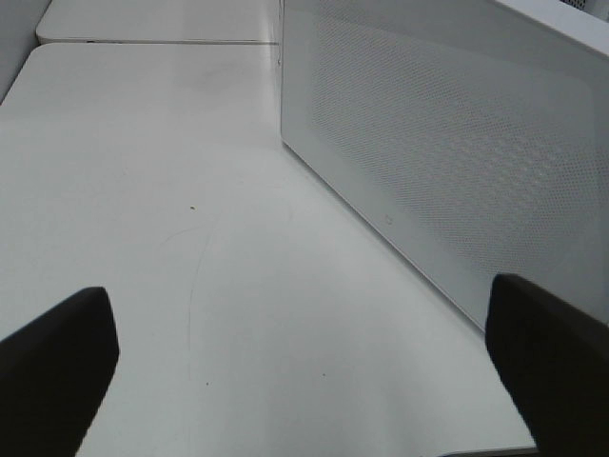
The white microwave at [451, 116] within 0.1 m of the fingers' ends? Write 1 for yes and 0 for no.
0
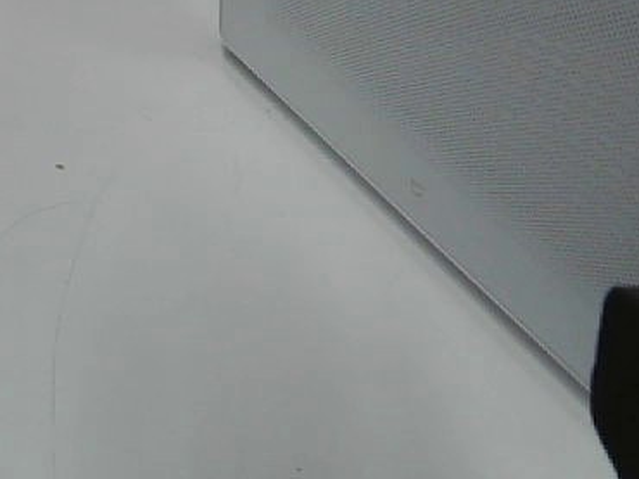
The white microwave at [532, 0] within 0.5 m of the fingers' ends? Write 1 for yes and 0 for no.
1
